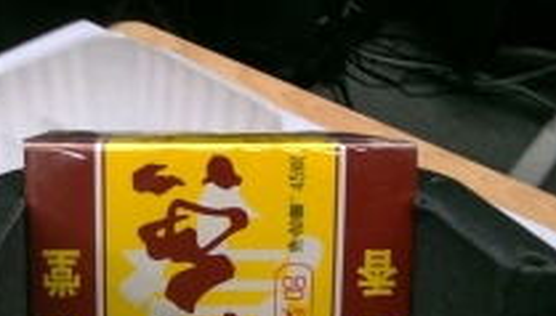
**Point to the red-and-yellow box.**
x=219, y=312

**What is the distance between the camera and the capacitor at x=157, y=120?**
capacitor not visible

